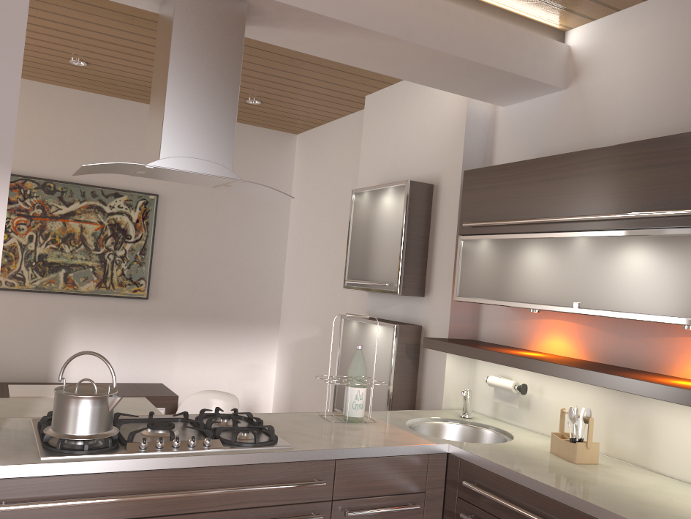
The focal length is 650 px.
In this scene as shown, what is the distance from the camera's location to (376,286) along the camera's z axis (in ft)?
11.6

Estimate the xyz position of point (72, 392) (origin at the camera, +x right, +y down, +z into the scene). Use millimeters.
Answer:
(-832, 406, 1971)

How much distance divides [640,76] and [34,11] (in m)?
2.85

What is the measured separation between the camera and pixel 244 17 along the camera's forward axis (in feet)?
7.38

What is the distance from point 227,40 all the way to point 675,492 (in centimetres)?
211

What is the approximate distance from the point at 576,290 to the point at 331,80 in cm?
218

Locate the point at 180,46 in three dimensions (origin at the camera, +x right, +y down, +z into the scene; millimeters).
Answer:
(-548, -706, 2143)

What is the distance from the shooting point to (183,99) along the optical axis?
215 centimetres

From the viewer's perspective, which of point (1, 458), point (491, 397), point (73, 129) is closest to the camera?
point (1, 458)

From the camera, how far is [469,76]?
9.30ft

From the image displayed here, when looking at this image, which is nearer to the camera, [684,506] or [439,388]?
[684,506]

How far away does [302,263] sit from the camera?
515cm

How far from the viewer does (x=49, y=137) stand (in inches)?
180

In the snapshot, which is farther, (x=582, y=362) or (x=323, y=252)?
(x=323, y=252)

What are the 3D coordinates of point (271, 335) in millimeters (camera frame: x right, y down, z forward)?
(-615, 632, 5389)

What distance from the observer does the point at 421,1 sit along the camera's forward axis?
2518mm

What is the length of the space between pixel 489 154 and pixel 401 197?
0.50m

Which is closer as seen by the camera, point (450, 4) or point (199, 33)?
point (199, 33)

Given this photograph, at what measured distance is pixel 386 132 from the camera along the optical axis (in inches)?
154

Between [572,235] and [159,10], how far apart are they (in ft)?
5.70

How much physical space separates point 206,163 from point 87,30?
1780 mm

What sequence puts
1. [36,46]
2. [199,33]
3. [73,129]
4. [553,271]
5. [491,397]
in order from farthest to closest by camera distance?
[73,129], [36,46], [491,397], [553,271], [199,33]

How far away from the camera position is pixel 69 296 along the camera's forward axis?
4.63 metres
